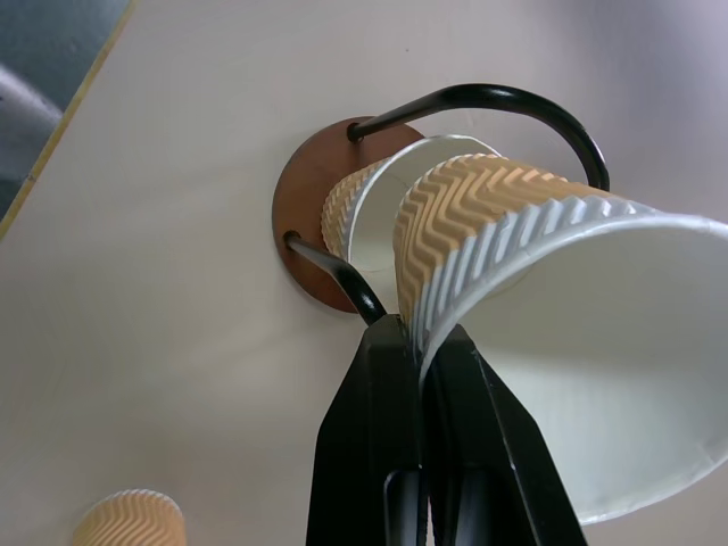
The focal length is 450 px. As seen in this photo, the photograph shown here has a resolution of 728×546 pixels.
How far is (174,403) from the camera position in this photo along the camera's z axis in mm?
249

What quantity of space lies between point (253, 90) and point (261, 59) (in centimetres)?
1.6

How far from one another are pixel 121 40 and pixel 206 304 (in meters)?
0.133

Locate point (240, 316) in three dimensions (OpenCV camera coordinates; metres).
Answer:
(-0.066, 0.025, 0.252)

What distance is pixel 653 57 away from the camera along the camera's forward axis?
30.3cm

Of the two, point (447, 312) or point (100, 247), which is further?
point (100, 247)

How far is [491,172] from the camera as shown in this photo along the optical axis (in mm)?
96

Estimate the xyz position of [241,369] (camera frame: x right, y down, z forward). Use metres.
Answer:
(-0.067, 0.056, 0.258)

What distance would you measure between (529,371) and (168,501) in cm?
22.3

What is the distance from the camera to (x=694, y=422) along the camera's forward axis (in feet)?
0.293

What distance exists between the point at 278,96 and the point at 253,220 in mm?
66

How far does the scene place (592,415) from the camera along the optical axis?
0.338 ft

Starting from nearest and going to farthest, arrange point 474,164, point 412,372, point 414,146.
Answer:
point 412,372 → point 474,164 → point 414,146

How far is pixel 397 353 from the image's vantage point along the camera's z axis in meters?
0.071

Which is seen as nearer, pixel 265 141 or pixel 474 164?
pixel 474 164

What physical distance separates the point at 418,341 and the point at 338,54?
8.11 inches

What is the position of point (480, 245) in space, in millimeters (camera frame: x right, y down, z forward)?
(20, -4, 72)

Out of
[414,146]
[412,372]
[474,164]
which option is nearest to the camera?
[412,372]

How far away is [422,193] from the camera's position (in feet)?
0.347

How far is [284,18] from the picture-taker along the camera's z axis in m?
0.224

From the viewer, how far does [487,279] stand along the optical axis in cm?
6.9

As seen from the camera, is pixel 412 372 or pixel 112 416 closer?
pixel 412 372

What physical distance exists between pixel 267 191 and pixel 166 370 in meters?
0.112
